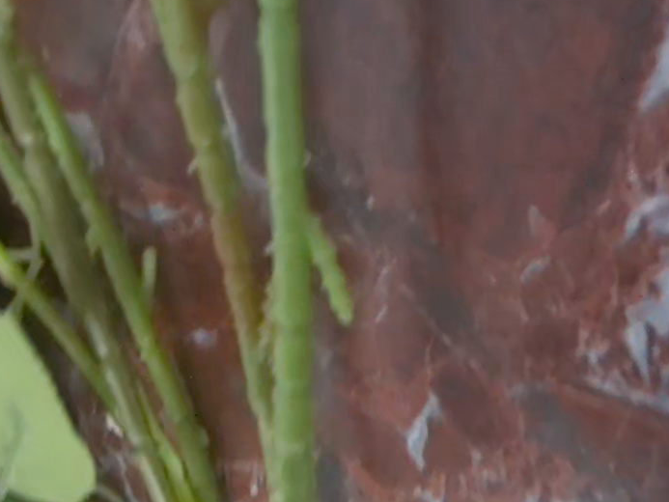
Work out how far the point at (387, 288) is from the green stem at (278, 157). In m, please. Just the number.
0.026
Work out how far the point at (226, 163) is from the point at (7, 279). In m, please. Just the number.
0.066
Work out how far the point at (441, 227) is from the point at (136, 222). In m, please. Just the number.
0.074
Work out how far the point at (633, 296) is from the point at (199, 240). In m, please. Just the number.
0.085
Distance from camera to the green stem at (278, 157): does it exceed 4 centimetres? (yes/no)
yes
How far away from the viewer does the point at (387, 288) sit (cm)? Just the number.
10.7
